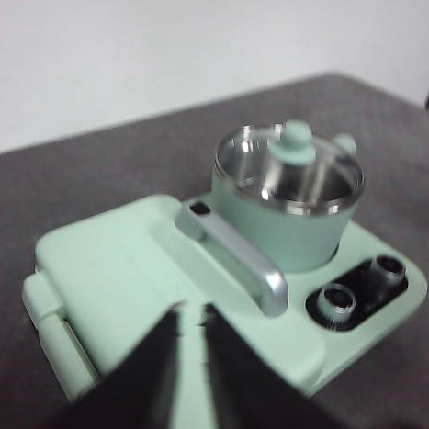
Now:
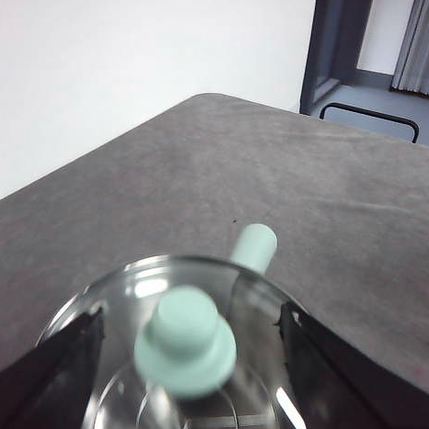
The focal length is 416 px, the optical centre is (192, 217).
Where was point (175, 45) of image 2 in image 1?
[322, 28]
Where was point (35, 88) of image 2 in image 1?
[217, 38]
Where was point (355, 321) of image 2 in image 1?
[398, 226]
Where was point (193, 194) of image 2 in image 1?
hidden
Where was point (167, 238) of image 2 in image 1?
hidden
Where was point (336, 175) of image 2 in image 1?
[424, 148]
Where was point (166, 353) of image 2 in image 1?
[283, 145]
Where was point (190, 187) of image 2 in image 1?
hidden
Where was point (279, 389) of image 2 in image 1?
[332, 202]
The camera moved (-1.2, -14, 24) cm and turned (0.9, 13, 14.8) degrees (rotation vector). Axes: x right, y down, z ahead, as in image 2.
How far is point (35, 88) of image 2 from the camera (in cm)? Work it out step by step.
In image 1: (217, 38)
Lens distortion: small
Without the rotation = (217, 38) rotated by (-0.9, -13, -14.8) degrees = (76, 53)
Parallax in x = 76 - 35 = 41 px
Pixels from centre = 76 - 192 = -116 px
Depth = (focal length × move right - pixels from centre × move ahead) / parallax = (416 × (-1.2) - (-116) × 24) / 41 = (-499.2 - (-2784)) / 41 = 2284.8 / 41 = 55.7 cm
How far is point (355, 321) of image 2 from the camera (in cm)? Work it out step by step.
In image 1: (398, 226)
Lens distortion: small
Without the rotation = (398, 226) rotated by (-0.9, -13, -14.8) degrees = (288, 194)
Parallax in y = 194 - 321 = -127 px
Pixels from centre = 194 - 217 = -23 px
Depth = (focal length × move down - pixels from centre × move ahead) / parallax = (416 × (-14) - (-23) × 24) / (-127) = (-5824 - (-552)) / (-127) = -5272 / (-127) = 41.5 cm
